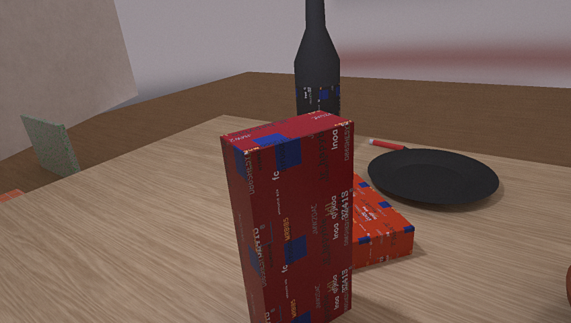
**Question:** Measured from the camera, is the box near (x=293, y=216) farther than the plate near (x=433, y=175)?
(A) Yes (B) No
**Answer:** B

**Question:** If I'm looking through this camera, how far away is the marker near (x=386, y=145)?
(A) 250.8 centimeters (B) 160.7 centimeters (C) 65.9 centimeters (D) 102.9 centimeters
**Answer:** C

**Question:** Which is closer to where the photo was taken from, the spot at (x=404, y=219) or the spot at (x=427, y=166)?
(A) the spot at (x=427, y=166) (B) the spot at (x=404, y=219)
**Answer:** B

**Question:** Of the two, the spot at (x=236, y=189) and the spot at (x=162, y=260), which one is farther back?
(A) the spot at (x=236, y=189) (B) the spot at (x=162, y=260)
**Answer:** B

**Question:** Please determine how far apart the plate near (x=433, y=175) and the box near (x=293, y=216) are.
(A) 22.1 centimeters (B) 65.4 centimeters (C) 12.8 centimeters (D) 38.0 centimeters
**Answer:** D

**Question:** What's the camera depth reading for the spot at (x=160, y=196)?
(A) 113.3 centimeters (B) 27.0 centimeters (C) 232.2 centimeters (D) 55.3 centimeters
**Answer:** D

